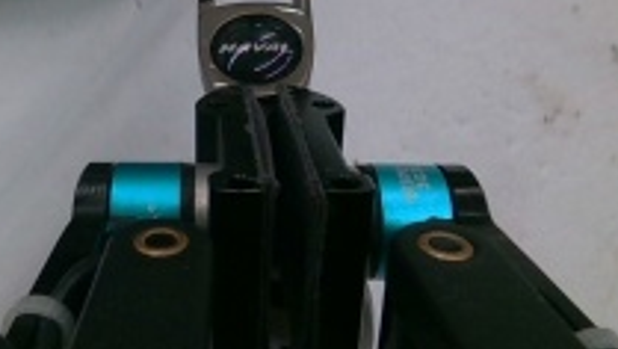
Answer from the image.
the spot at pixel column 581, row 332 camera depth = 69 mm.
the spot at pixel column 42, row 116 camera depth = 182 mm.
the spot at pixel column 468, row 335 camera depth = 63 mm.
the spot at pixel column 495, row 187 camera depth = 201 mm.
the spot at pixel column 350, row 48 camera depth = 207 mm.
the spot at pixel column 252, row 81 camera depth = 133 mm.
